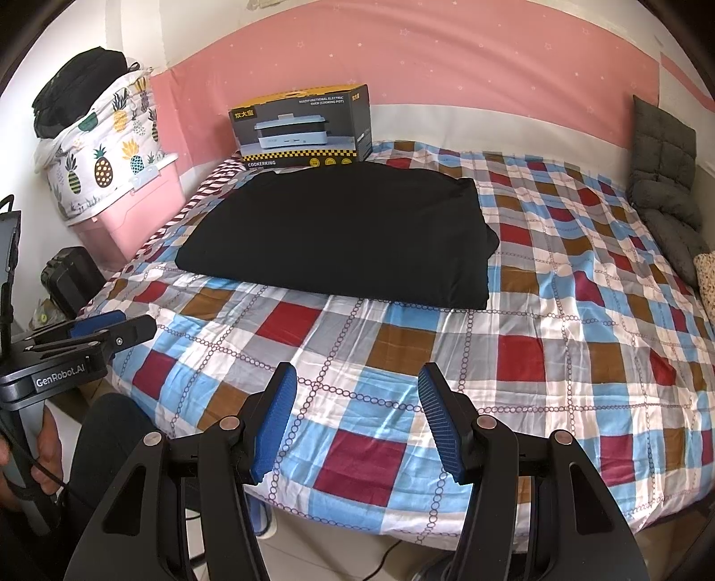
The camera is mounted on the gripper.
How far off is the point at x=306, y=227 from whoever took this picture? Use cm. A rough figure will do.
Looks like 41 cm.

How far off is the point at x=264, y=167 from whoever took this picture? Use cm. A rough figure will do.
Looks like 81 cm.

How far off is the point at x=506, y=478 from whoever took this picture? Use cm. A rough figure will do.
Looks like 5 cm.

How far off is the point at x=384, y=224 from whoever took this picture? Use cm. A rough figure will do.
Looks like 39 cm.

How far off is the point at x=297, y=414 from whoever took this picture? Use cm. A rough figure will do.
Looks like 27 cm.

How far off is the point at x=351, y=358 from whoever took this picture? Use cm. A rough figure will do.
Looks like 32 cm.

